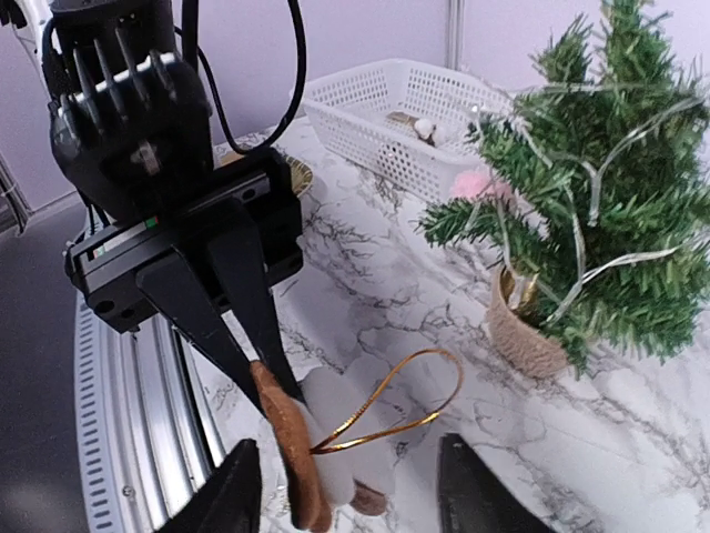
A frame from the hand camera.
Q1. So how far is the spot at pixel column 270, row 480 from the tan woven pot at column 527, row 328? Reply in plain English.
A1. Approximately 23.3 cm.

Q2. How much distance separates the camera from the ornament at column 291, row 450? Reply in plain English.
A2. 10.5 cm, roughly.

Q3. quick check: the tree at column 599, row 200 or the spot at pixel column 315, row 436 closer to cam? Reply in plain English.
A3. Pretty sure it's the spot at pixel column 315, row 436.

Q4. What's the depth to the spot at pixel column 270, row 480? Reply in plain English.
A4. Approximately 26.4 cm.

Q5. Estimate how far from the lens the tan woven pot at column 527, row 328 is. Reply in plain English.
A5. It's about 26.9 cm away.

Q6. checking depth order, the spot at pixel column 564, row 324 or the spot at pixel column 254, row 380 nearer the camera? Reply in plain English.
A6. The spot at pixel column 254, row 380, by the look of it.

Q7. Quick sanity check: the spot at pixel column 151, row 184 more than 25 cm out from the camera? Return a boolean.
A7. false

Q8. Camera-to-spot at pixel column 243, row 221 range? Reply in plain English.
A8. Around 13.7 cm.

